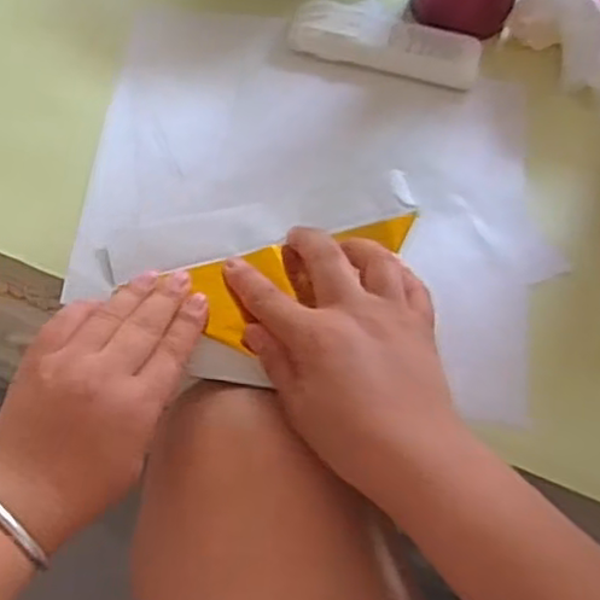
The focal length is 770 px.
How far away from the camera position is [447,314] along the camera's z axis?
46.3 centimetres

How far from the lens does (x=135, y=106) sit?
0.50 meters

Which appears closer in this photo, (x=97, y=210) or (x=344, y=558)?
(x=344, y=558)

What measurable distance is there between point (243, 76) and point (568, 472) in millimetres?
311

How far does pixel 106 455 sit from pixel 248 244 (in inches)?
6.11

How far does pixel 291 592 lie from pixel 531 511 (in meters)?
0.12

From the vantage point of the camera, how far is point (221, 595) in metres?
0.40

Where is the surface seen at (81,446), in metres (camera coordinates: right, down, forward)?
(-0.108, 0.072, 0.371)

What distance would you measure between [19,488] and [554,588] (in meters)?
0.24

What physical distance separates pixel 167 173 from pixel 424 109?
6.75 inches

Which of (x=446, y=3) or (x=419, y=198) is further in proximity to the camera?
(x=446, y=3)

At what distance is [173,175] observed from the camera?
482 mm

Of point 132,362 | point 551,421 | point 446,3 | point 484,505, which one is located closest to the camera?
point 484,505

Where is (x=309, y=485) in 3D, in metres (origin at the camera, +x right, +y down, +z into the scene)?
(0.002, 0.095, 0.405)

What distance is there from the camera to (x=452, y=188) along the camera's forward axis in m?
0.49

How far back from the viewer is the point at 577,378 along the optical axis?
0.44m

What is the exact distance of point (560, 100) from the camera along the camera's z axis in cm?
54.1

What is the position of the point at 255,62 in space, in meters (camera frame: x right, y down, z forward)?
(-0.033, -0.164, 0.528)

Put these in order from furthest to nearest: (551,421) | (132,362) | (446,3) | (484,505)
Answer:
(446,3)
(551,421)
(132,362)
(484,505)

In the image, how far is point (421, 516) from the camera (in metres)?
0.36

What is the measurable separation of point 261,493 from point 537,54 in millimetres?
360

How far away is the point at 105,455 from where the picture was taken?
375 millimetres

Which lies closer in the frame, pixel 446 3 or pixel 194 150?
pixel 194 150
